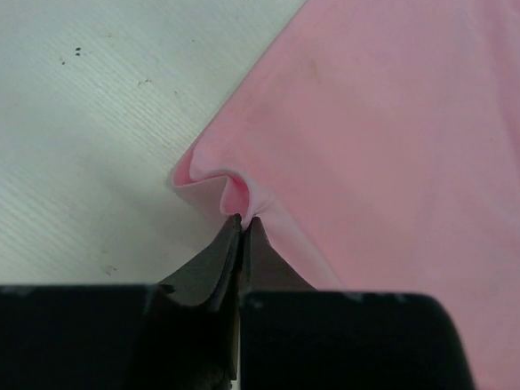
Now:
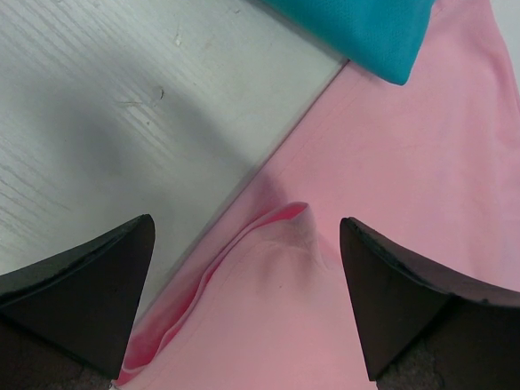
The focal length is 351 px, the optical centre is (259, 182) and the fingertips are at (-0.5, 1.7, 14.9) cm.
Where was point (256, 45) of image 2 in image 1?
out of view
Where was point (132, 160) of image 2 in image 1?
out of view
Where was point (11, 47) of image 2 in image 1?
out of view
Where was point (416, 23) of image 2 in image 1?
out of view
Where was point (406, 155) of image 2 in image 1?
[430, 1]
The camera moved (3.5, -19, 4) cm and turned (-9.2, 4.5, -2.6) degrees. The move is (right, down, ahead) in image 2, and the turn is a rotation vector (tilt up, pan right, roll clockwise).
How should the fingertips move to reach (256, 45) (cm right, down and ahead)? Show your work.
In image 1: out of view, so can't triangulate
Estimated depth ≈ 17.5 cm
Right of the camera = (x - centre x) · depth / focal length = (256 - 259) · 17.5 / 351 = -0.1 cm
Down from the camera = (y - centre y) · depth / focal length = (45 - 182) · 17.5 / 351 = -6.8 cm
Offset = (right, down, depth) - fingertips = (-0.1, -6.8, 17.5) - (-0.5, 1.7, 14.9) = (0.4, -8.5, 2.6) cm
Is that point where the fingertips would close? no
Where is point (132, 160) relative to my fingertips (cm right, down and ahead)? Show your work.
In image 1: out of view, so can't triangulate
Estimated depth ≈ 16.5 cm
Right of the camera = (x - centre x) · depth / focal length = (132 - 259) · 16.5 / 351 = -6.0 cm
Down from the camera = (y - centre y) · depth / focal length = (160 - 182) · 16.5 / 351 = -1.0 cm
Offset = (right, down, depth) - fingertips = (-6.0, -1.0, 16.5) - (-0.5, 1.7, 14.9) = (-5.5, -2.7, 1.6) cm
Is that point where the fingertips would close? no
